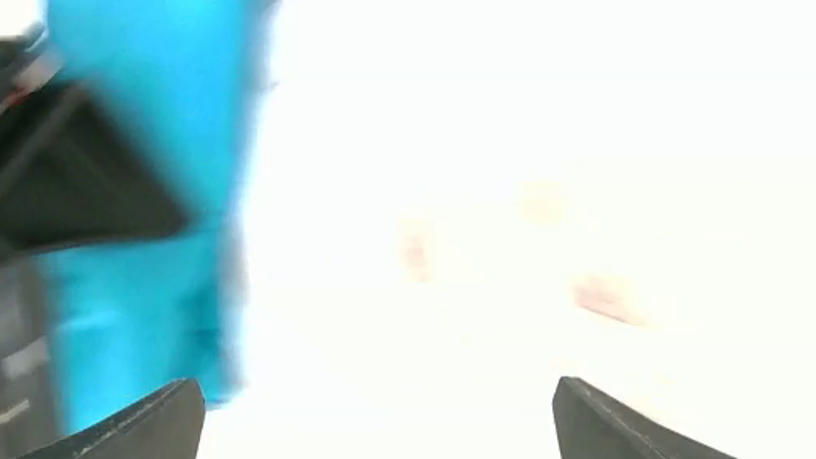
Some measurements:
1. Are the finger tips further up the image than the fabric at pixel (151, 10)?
No
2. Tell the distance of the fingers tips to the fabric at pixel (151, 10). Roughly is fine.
Roughly 19 centimetres
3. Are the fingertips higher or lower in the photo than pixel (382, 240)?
Lower
